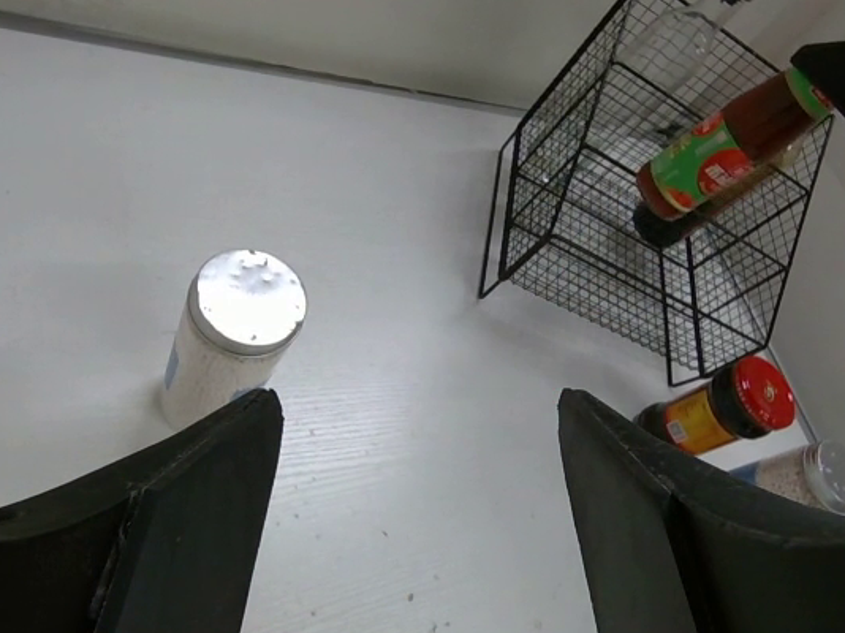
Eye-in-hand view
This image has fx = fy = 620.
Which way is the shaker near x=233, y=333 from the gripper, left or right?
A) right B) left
B
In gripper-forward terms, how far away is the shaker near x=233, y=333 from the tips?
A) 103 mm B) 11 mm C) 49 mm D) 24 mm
A
